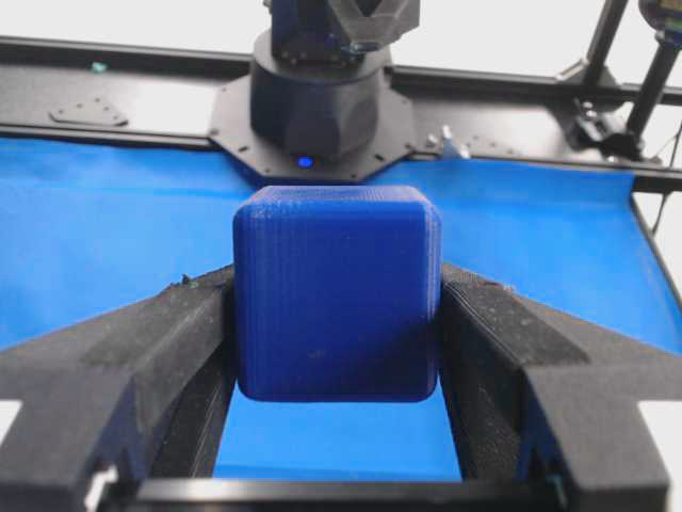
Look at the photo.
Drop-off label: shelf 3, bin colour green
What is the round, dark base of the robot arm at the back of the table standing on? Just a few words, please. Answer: A dark metal plate
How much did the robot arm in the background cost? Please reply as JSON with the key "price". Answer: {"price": "can't tell from the photo"}
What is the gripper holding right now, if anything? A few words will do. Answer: A blue block
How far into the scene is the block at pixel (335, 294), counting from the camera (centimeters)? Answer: approximately 13.6cm
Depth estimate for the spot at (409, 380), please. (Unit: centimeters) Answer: approximately 13.9cm
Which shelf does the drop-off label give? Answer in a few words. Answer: Shelf 3
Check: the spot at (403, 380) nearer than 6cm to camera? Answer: no
